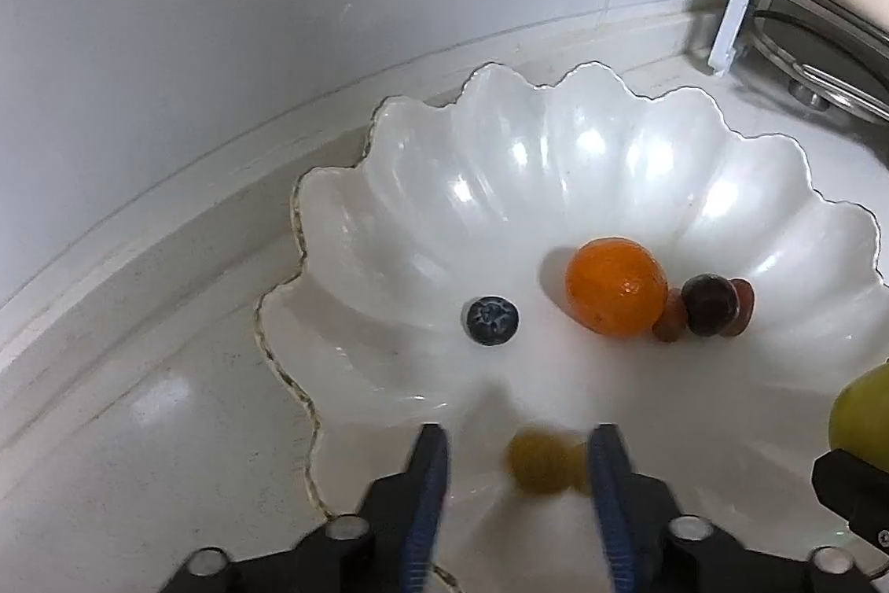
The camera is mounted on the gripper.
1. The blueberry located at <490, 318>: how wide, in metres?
0.023
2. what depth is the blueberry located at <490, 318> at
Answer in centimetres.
20.6
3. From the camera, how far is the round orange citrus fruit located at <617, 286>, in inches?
7.7
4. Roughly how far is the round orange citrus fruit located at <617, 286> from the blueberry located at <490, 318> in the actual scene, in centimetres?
5.5
